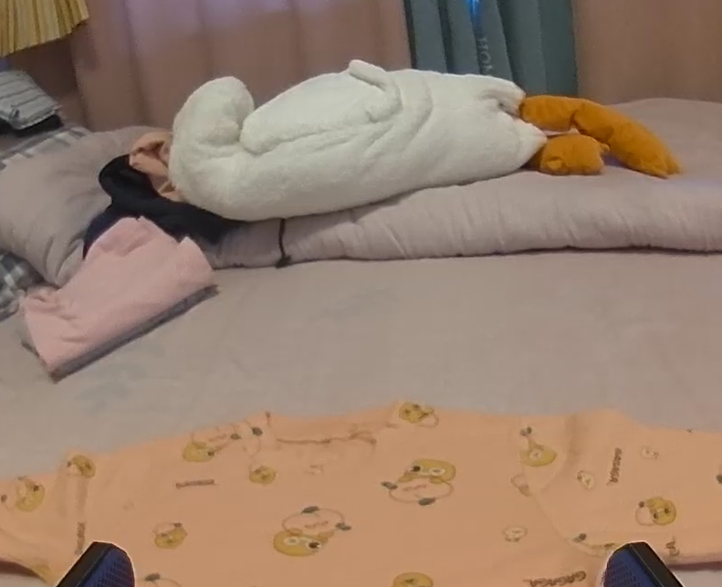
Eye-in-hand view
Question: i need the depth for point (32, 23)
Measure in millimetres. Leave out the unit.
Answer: 1356

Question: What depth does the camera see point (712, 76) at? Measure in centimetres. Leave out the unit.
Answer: 124.6

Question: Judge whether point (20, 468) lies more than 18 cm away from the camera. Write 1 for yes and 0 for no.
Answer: 1

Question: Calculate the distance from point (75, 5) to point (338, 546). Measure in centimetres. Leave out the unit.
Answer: 167.0

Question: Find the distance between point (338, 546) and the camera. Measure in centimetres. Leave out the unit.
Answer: 32.6

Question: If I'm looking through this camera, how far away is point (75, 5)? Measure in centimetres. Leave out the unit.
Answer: 135.5

